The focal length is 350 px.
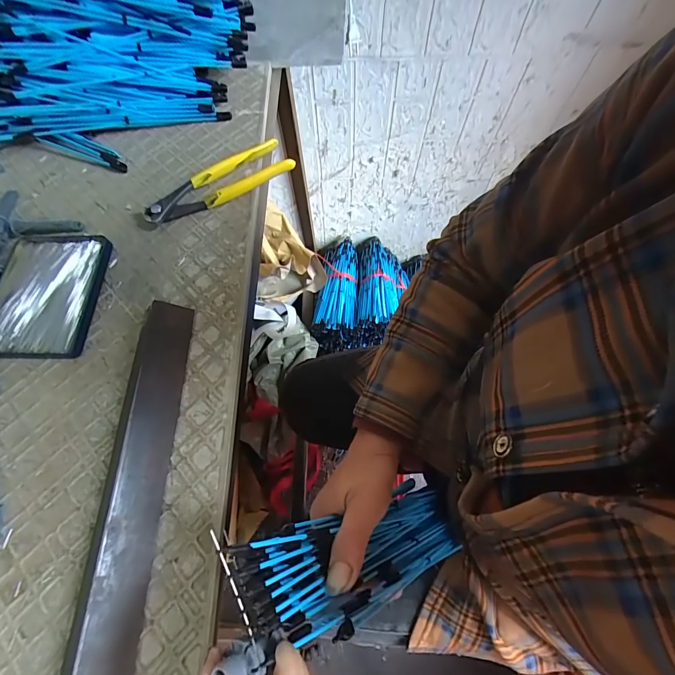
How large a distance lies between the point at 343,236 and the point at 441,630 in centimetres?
94.9

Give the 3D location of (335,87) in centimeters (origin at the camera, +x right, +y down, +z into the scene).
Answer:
(-0.5, -47.4, 66.9)

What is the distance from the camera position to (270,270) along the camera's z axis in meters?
0.884

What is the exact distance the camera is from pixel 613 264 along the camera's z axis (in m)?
0.166

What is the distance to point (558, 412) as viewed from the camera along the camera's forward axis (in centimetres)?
18.9

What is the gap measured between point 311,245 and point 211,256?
0.796m

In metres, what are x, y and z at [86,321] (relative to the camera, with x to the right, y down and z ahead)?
(-0.237, -0.015, 0.332)

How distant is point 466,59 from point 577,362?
0.654 m

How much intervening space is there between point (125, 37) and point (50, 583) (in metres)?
0.518

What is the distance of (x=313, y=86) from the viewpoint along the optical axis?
67.5cm

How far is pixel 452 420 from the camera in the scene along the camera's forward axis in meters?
0.394

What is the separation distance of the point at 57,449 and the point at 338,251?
0.878 m

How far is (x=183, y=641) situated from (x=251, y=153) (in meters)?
0.435

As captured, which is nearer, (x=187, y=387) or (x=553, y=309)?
(x=553, y=309)

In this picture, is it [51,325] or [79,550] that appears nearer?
[79,550]

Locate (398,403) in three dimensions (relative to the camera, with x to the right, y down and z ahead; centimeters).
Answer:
(5.2, 5.6, 30.0)

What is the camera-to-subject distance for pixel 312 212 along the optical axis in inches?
39.22

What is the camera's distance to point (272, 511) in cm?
94.3

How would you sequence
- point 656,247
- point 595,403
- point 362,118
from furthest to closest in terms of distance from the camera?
1. point 362,118
2. point 595,403
3. point 656,247

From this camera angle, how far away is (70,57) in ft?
1.241

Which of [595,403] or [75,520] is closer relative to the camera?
[595,403]

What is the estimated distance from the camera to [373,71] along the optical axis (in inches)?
25.04

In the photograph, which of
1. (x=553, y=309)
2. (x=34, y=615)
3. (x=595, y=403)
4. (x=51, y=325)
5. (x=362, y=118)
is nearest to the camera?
(x=595, y=403)
